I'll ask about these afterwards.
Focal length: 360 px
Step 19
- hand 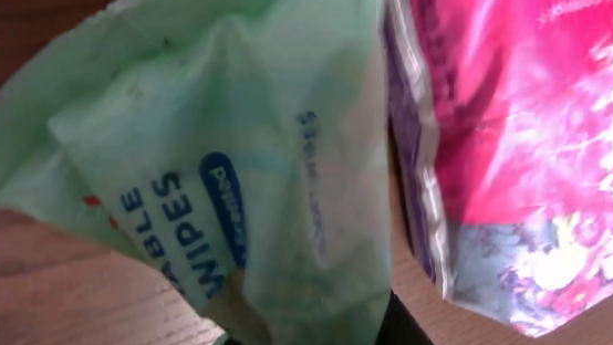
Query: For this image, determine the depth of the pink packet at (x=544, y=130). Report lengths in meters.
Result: 0.079
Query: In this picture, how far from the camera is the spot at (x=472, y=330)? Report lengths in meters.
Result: 0.166
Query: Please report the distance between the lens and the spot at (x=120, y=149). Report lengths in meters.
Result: 0.079
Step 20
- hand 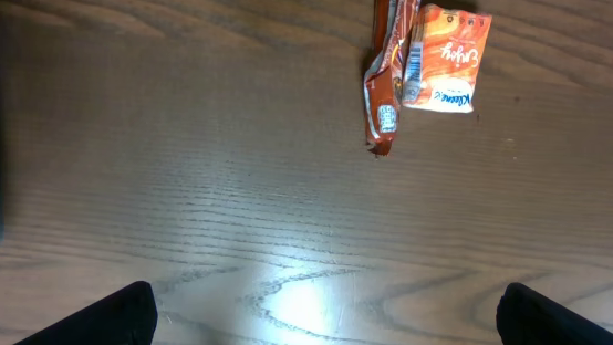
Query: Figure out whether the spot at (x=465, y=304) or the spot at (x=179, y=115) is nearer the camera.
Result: spot at (x=179, y=115)
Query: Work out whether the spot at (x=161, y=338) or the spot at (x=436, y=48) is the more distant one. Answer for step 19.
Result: spot at (x=161, y=338)
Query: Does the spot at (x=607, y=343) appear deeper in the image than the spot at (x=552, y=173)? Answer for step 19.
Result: yes
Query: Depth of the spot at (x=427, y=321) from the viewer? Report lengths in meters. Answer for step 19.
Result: 0.157
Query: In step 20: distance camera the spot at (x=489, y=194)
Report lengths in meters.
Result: 0.317
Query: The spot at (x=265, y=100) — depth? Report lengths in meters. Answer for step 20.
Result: 0.284
